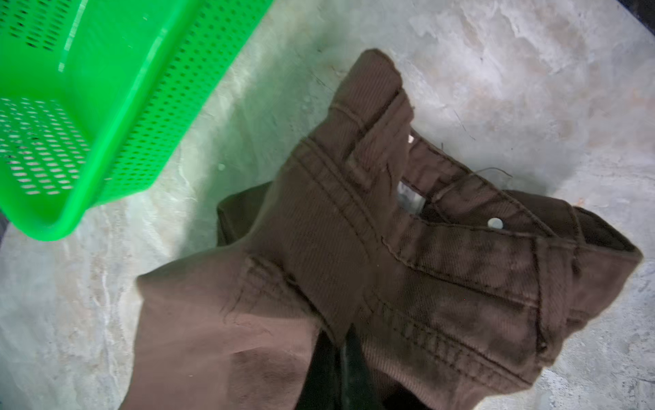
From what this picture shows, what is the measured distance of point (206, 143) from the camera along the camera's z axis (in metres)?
0.261

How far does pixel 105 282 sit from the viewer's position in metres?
0.346

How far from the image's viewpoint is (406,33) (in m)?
0.191

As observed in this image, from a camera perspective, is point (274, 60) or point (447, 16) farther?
point (274, 60)

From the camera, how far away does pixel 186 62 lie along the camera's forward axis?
0.597 ft

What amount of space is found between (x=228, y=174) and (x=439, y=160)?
21.6 cm

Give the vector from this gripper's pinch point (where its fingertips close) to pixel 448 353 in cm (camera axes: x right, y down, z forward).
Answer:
(6.1, 2.5, 2.9)

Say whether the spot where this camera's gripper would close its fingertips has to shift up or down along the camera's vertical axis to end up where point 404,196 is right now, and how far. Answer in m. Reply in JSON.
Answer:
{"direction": "up", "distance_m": 0.055}

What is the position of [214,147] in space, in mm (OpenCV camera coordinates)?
(-137, -58, 259)

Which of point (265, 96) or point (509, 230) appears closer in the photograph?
point (509, 230)

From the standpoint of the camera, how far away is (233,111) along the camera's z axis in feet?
0.807

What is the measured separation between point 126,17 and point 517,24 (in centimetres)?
38.8

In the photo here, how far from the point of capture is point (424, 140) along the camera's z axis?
0.180 metres

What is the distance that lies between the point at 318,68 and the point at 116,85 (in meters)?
0.257

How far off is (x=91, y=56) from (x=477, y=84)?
0.429m

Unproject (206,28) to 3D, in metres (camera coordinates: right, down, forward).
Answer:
(-0.099, -0.123, 0.174)

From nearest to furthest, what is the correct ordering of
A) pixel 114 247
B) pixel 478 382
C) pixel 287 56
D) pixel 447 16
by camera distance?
1. pixel 478 382
2. pixel 447 16
3. pixel 287 56
4. pixel 114 247

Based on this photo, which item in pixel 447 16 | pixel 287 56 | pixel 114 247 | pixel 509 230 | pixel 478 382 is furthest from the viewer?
pixel 114 247

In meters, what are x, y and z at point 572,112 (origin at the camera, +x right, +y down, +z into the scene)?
(0.172, -0.061, 0.168)

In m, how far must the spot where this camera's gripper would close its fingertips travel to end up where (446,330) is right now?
0.072

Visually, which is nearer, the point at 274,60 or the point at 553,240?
the point at 553,240

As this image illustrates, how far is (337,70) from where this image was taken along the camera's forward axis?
0.210 meters

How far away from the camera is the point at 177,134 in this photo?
0.801ft

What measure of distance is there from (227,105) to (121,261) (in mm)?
274

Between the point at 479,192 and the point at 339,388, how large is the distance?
147 millimetres

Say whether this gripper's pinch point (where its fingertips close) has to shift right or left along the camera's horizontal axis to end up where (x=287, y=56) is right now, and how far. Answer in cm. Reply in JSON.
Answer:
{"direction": "left", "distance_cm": 4.6}

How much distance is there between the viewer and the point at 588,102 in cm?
16.4
